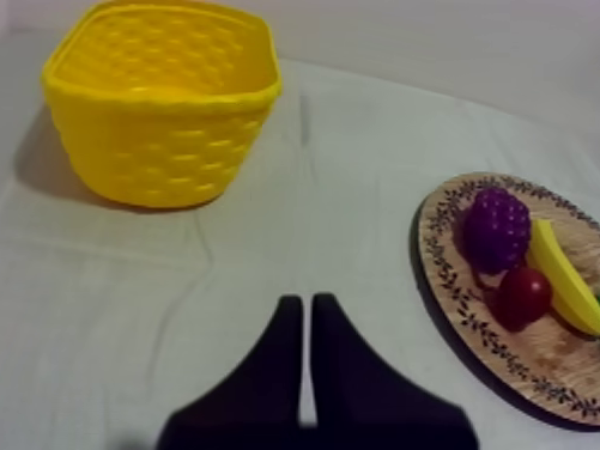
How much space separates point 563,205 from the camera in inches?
20.51

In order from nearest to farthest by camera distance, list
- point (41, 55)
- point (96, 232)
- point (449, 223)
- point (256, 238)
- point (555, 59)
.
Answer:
point (96, 232) < point (256, 238) < point (449, 223) < point (41, 55) < point (555, 59)

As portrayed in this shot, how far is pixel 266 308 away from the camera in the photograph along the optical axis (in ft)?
1.099

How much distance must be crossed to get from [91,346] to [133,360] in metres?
0.031

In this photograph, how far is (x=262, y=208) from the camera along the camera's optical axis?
413 mm

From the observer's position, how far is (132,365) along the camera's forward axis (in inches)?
10.84

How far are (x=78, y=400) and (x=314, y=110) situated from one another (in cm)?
43.2

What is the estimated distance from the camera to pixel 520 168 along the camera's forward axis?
0.587m

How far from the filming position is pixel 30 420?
0.744 feet

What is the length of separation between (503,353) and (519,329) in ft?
0.131

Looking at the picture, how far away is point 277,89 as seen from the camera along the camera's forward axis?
0.338 meters

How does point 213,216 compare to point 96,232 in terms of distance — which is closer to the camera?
point 96,232

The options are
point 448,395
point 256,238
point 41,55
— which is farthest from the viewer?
point 41,55

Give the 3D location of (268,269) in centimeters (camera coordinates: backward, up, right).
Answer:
(-36.3, -3.5, -2.4)

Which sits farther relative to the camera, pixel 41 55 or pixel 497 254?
pixel 41 55

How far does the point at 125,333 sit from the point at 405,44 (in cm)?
57.3

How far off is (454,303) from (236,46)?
34.8cm

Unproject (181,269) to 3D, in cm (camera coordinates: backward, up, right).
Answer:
(-34.3, -3.4, -9.0)

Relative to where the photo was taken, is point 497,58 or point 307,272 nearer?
point 307,272

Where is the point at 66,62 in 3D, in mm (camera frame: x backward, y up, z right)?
(-342, 139, -199)

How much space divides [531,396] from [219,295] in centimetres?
25.1

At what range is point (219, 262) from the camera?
1.171ft

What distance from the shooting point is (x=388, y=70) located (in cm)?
67.7
